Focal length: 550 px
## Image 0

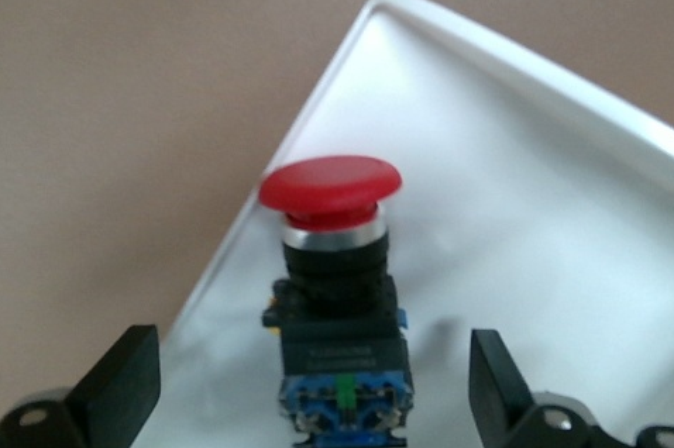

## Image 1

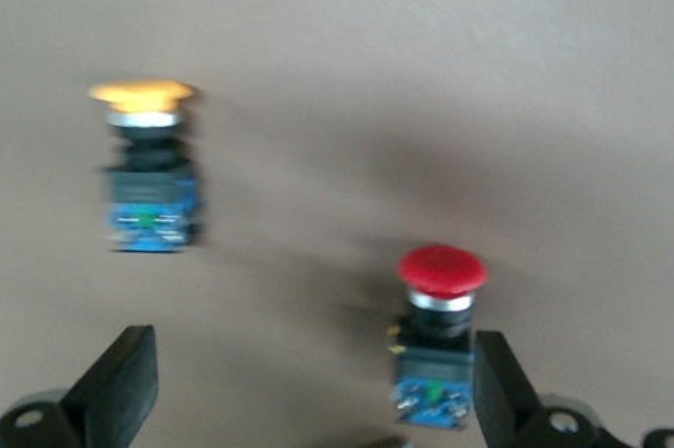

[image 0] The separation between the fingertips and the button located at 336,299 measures 1 inch.
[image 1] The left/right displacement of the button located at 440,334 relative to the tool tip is 2 inches right.
